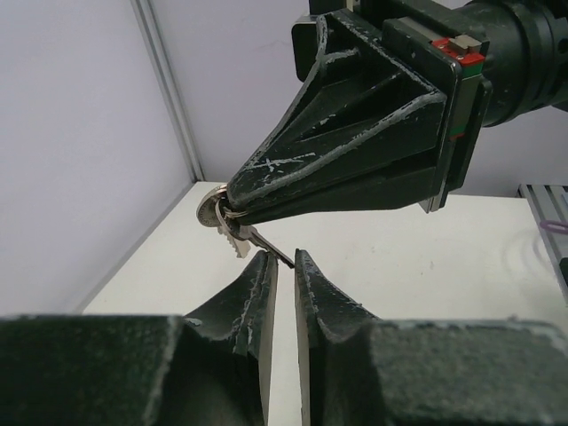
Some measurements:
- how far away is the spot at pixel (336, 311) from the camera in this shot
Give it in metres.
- 0.082 m
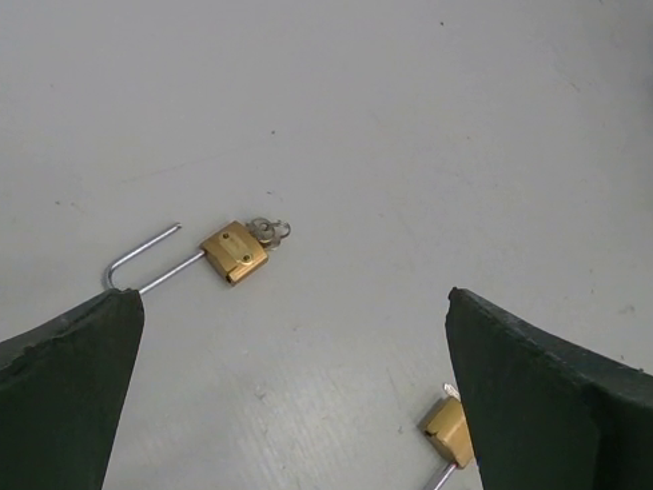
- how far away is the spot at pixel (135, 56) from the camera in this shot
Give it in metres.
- 0.325 m
